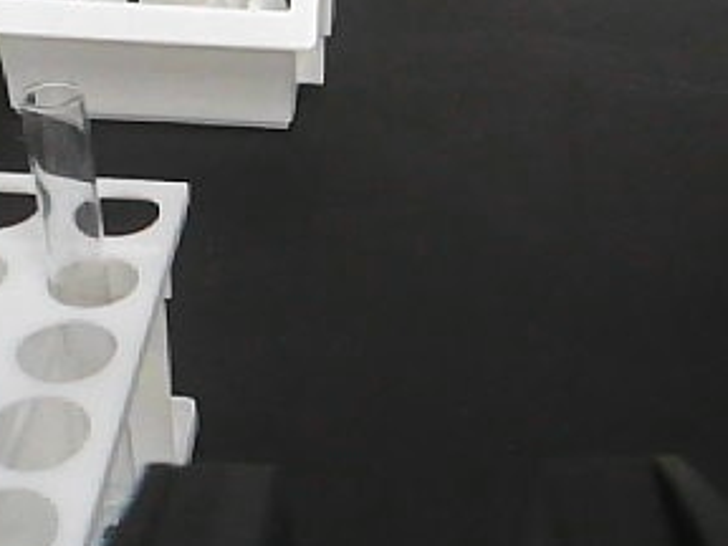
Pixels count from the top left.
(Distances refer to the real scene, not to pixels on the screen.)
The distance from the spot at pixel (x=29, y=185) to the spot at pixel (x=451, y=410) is 16.5 cm.
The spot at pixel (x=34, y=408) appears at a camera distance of 29.4 cm.
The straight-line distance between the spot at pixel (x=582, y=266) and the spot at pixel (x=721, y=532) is 41.9 cm.
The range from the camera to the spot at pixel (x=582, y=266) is 51.2 cm.
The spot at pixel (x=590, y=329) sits 47.9 cm from the camera.
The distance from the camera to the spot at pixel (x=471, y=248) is 51.9 cm.
